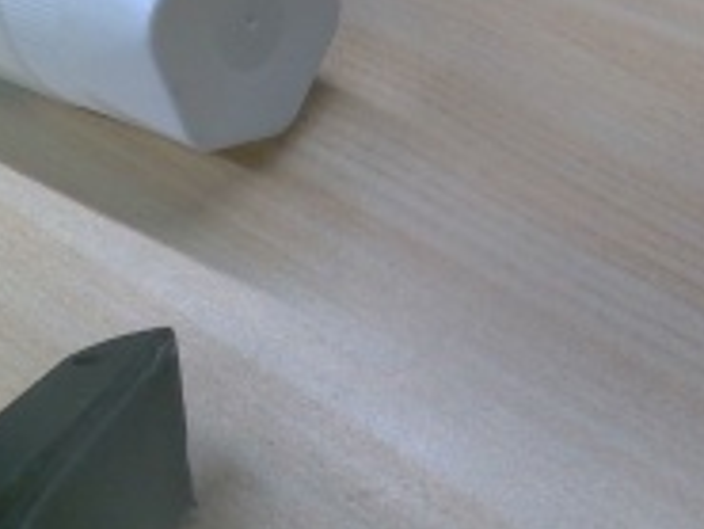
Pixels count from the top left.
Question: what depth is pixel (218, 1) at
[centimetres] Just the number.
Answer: 10.7

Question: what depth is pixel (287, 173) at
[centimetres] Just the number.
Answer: 12.9

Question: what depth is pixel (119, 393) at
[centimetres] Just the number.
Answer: 7.8

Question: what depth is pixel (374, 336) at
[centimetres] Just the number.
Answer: 11.2

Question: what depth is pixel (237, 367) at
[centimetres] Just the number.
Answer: 11.1

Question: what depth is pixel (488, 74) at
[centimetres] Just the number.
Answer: 13.7

